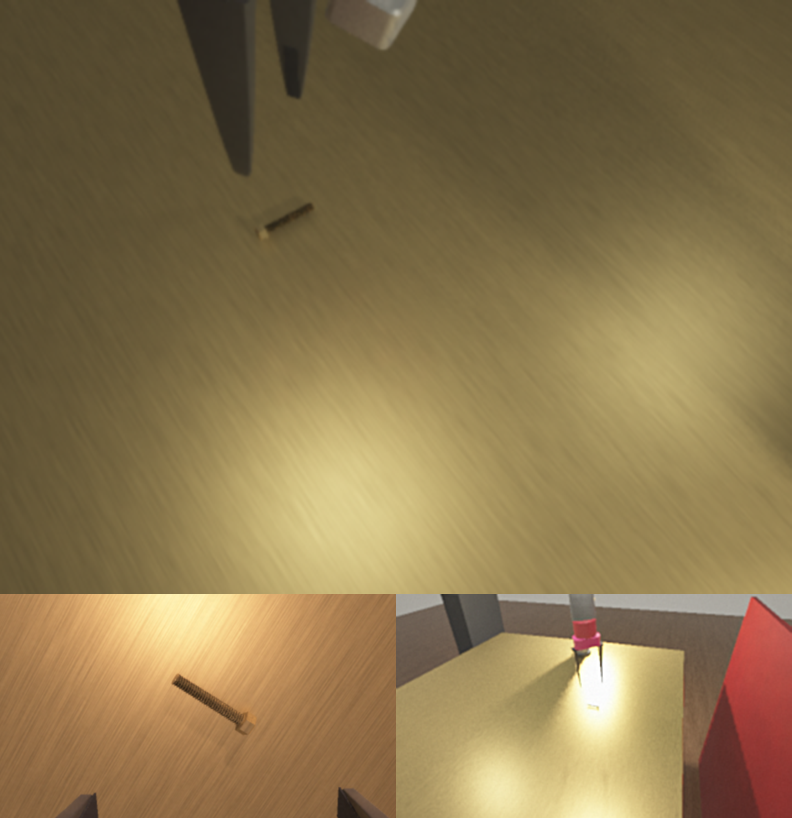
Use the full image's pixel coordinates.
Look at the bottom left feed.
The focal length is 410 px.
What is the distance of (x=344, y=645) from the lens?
7.31 inches

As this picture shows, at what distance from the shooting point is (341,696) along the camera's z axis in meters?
0.19

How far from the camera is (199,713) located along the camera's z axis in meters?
0.19

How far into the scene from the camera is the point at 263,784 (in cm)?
20.6

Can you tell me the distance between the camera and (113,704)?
189 millimetres

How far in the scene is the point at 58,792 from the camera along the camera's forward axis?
20.1 cm

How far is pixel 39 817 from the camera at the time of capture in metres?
0.20

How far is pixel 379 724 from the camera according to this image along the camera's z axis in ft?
0.65
